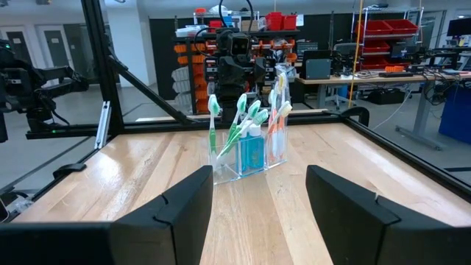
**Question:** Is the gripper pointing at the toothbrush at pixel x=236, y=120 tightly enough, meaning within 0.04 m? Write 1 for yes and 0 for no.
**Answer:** 0

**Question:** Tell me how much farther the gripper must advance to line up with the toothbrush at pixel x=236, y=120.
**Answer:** That'd be 0.327 m.

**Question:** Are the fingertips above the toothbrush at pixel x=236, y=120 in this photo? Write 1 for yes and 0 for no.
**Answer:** 0.

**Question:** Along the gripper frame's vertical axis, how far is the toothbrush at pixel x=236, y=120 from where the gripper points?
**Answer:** It's 0.076 m down.

